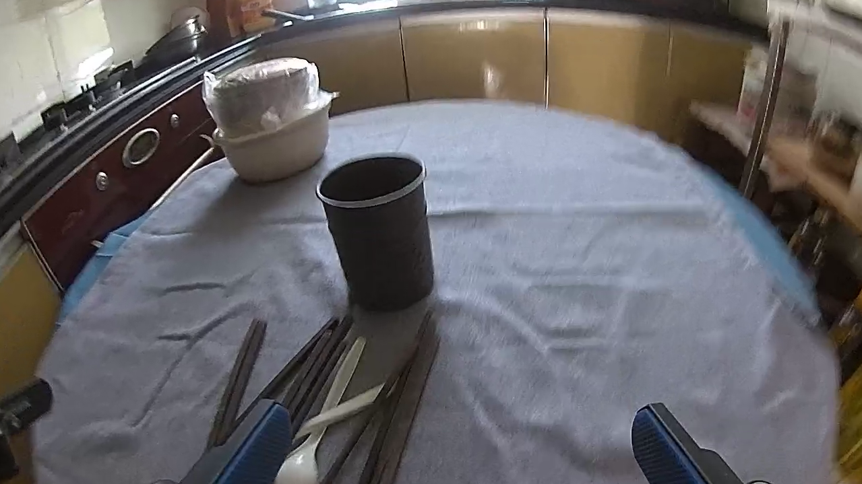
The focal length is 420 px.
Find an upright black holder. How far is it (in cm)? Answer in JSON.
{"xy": [385, 239], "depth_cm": 28.5}
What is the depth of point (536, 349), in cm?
29.3
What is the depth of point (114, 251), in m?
0.430
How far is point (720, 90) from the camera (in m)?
1.118
